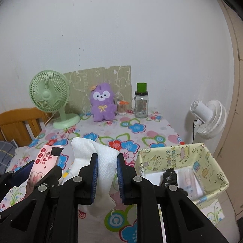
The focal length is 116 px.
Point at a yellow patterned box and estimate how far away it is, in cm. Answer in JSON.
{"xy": [182, 164], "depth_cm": 26.5}
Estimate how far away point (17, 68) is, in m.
0.579
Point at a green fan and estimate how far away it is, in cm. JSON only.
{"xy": [49, 95], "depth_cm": 46.9}
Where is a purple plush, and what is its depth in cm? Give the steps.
Pixel: (102, 104)
Edges: (91, 103), (114, 101)
Apparent size = sqrt((114 - 91)^2 + (103 - 101)^2) = 23 px
Real size: about 13.1 cm
Depth = focal length * real size / apparent size = 116 * 13.1 / 23 = 66.1 cm
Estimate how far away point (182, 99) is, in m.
0.686
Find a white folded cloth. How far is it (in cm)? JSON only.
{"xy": [107, 165], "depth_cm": 11.8}
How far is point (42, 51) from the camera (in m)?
0.542
